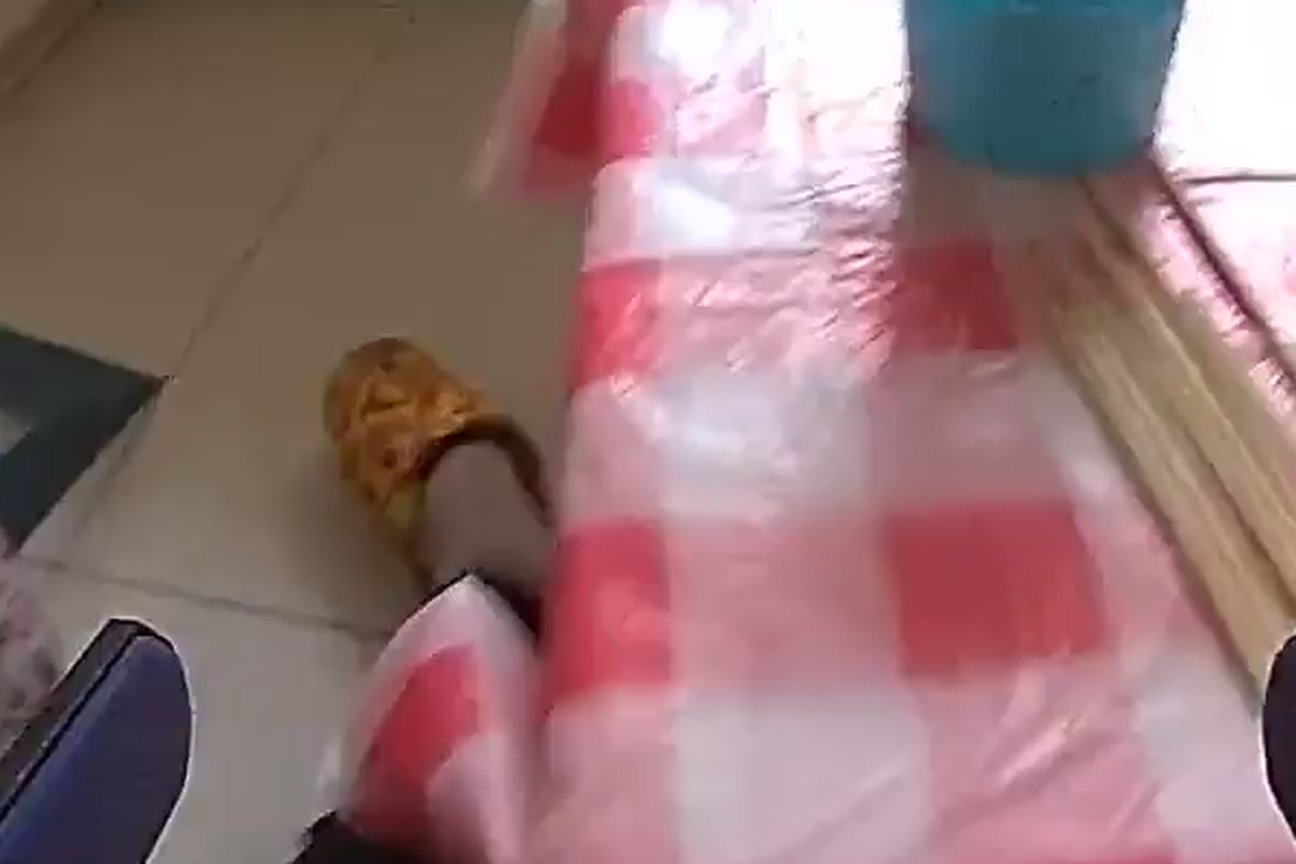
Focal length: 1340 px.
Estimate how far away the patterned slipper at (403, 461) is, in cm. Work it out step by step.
Real size ≈ 11.1 cm
Endpoints: (358, 497), (485, 398)
Size in the image = √((485 − 358)² + (497 − 398)²) = 161 px
Distance = focal length × real size / size in the image = 1340 × 11.1 / 161 = 92.4 cm
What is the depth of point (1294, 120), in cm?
49.5
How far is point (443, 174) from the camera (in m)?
1.233
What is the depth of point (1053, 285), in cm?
43.3
